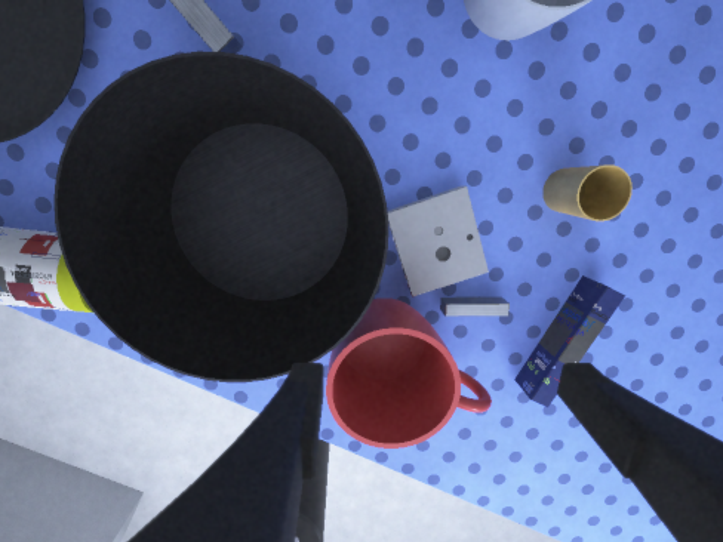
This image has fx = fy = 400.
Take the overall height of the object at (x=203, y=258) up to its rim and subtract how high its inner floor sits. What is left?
0.10 metres
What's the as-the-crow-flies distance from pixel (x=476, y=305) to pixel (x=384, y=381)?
0.11 metres
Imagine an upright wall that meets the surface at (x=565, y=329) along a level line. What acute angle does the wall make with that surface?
0 deg
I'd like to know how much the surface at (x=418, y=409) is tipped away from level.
88 deg
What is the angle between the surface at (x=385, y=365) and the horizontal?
0 deg
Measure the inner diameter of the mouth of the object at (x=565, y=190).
0.04 metres
